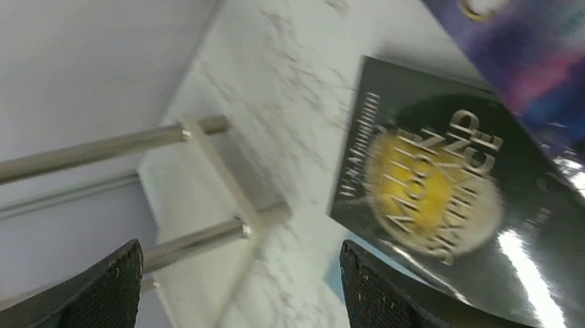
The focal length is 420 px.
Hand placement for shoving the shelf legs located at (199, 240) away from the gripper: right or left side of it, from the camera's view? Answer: right
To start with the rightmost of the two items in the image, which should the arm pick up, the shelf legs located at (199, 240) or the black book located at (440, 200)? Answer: the black book
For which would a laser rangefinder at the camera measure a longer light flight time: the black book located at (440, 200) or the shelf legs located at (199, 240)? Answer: the shelf legs
